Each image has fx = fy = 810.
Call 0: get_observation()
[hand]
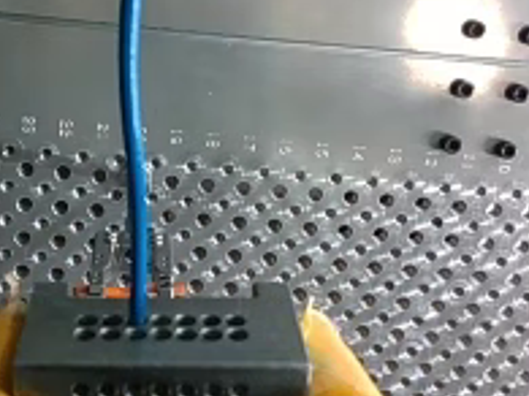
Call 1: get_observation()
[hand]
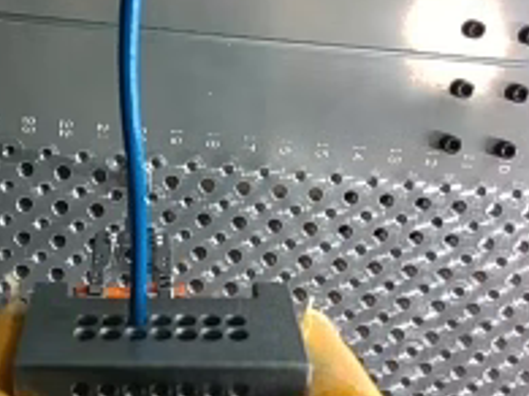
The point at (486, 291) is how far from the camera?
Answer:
49.2 centimeters
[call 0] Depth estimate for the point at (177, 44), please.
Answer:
42.6 centimeters
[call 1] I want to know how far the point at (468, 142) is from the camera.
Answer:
46.4 centimeters
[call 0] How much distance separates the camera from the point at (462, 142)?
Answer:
46.4 centimeters
